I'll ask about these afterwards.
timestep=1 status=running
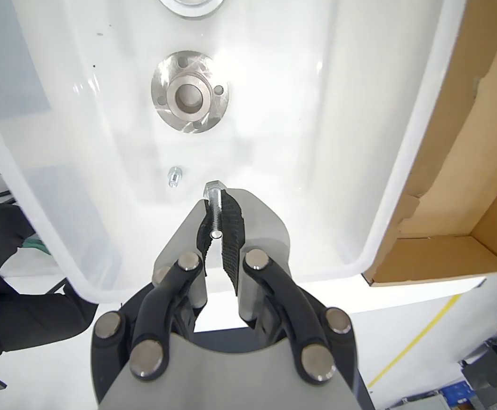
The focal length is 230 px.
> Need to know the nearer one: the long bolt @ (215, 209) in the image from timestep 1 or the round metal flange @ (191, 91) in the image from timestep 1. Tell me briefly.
Looks like the long bolt.
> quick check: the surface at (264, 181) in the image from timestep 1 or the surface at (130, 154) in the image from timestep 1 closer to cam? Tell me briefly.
The surface at (130, 154) in the image from timestep 1, by the look of it.
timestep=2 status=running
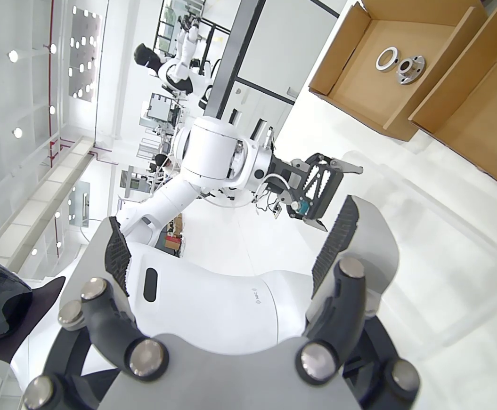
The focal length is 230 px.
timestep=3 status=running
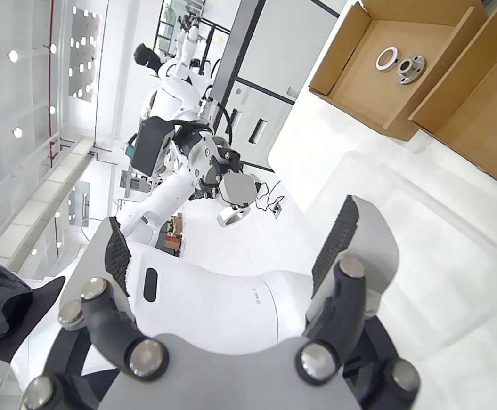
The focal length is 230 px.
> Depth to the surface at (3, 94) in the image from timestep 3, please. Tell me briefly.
Somewhere near 294.2 centimetres.
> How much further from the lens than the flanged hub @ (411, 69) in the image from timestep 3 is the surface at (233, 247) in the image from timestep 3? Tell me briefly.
Roughly 249.4 centimetres farther from the camera.
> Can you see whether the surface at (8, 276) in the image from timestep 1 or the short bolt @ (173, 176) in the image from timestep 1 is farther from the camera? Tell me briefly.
The surface at (8, 276) in the image from timestep 1 is further.
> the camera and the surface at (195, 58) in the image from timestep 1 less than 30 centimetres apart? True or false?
true
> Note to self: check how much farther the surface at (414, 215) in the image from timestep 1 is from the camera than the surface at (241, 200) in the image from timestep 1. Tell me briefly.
15.8 centimetres farther.
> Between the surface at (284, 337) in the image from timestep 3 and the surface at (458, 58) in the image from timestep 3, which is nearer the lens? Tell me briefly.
The surface at (458, 58) in the image from timestep 3 sits closer.
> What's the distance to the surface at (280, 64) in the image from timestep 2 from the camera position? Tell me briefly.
Roughly 95.0 centimetres.
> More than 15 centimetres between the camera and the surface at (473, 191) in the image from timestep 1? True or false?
true
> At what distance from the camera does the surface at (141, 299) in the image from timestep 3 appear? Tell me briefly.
About 35.1 centimetres.
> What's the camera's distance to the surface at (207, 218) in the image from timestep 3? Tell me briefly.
I'd say 393.0 centimetres.
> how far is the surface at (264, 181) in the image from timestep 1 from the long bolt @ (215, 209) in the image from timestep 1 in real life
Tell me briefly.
approx 10.4 centimetres
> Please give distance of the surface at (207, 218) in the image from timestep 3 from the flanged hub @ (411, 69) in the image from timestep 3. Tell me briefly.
370.7 centimetres or so.
